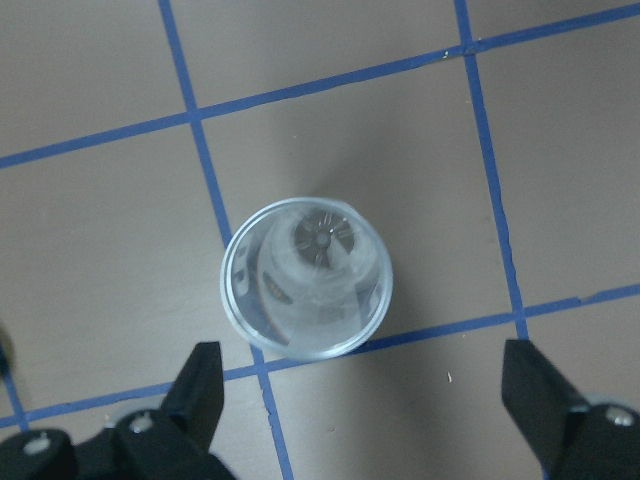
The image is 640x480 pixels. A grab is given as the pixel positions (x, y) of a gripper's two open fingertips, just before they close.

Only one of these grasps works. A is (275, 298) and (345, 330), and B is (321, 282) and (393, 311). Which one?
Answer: B

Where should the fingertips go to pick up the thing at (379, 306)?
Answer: [[281, 368], [309, 270]]

